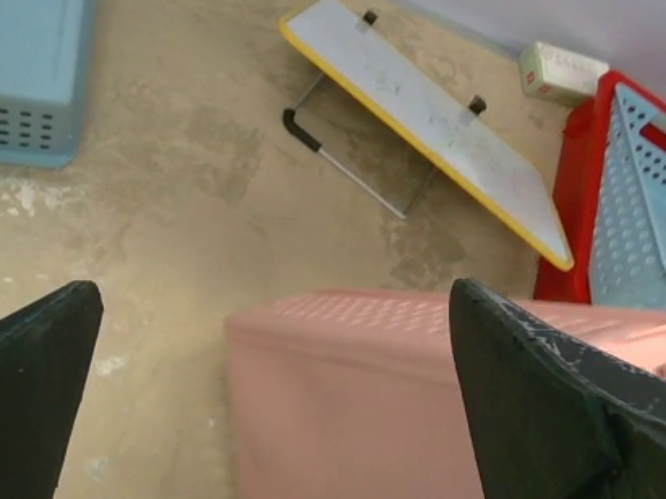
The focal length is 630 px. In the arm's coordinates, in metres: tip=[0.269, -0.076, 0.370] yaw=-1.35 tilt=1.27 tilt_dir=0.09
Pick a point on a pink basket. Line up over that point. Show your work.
Pink basket: pixel (430, 428)
Spot straight below the gripper: (100, 410)
Gap right in the image: about 0.117 m
Gap up in the image: about -0.022 m
Image right, in the arm's axes = (cos(yaw), sin(yaw)) = (cos(-1.35), sin(-1.35)) = (0.219, -0.976)
Image up, in the arm's axes = (-sin(yaw), cos(yaw)) = (0.976, 0.219)
Move = gap right * image right + gap up * image up = 0.117 * (0.219, -0.976) + (-0.022) * (0.976, 0.219) = (0.004, -0.119) m
New position = tip + move = (0.269, -0.076) + (0.004, -0.119) = (0.273, -0.195) m
Distance to move = sqrt(0.004^2 + (-0.119)^2) = 0.119 m
Lined up to begin with (within 0.02 m)? 0.119 >= 0.02, so no
